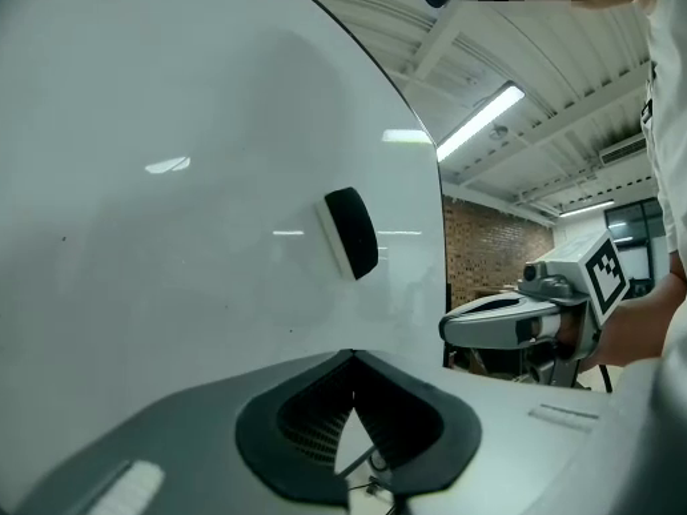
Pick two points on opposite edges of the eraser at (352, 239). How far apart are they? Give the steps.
Physical span ≈ 11.8 cm
Opposite edges: (334, 192), (367, 275)
Span in pixels = √((367 − 334)² + (275 − 192)²) = 89 px
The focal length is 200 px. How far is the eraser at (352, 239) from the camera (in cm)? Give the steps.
Distance = focal length × physical span ÷ span in pixels = 200 × 11.8 ÷ 89 = 26.5 cm
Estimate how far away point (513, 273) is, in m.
3.245
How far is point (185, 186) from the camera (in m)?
0.134
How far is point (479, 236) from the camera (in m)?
3.045
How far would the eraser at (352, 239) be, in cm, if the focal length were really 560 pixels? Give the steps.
Distance = focal length × physical span ÷ span in pixels = 560 × 11.8 ÷ 89 = 74.2 cm
